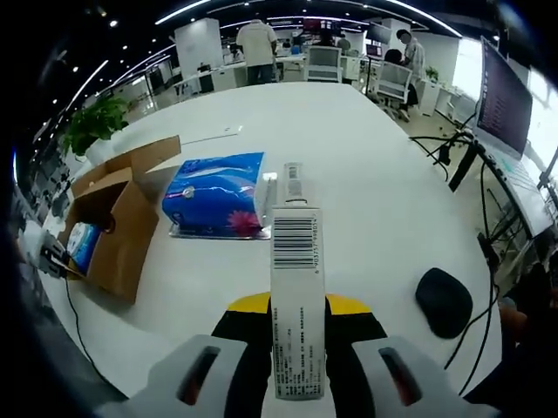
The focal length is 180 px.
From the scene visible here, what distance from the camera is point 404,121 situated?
2294mm

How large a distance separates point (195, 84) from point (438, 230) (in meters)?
4.699

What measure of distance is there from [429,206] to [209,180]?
12.97 inches

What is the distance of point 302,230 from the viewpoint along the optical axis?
99mm

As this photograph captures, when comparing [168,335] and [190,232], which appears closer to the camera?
[168,335]

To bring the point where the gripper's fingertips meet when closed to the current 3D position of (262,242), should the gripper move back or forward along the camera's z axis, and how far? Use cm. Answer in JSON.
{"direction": "forward", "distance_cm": 9.2}

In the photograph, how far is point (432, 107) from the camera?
2.410 meters

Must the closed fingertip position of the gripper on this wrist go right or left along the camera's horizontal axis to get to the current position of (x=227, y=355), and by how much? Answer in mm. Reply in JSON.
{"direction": "left", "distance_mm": 36}

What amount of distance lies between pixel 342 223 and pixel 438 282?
149 mm

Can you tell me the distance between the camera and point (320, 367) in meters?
0.071

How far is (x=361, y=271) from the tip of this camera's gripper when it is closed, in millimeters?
92

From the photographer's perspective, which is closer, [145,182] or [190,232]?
[190,232]

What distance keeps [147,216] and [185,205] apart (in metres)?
0.093

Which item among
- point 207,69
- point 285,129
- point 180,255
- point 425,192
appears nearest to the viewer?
point 180,255

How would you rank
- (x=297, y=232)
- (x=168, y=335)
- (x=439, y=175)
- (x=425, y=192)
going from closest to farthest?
(x=297, y=232), (x=168, y=335), (x=425, y=192), (x=439, y=175)

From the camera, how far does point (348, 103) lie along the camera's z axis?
0.541 m

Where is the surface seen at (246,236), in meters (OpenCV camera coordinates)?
(-0.058, 0.029, 0.221)

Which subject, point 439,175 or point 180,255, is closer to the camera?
point 180,255

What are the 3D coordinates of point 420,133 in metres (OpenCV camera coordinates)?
(1.884, -1.170, 2.056)

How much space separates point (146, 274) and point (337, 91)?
0.855 metres

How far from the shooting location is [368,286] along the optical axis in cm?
17.9

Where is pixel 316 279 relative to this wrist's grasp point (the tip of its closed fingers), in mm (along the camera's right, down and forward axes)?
(1, -21, -37)

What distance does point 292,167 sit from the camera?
0.844 ft

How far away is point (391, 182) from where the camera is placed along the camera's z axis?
28.0cm

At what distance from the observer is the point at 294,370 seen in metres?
0.071

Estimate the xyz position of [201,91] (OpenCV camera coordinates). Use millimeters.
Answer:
(-2110, -2795, 3180)

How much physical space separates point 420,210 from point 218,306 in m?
0.310
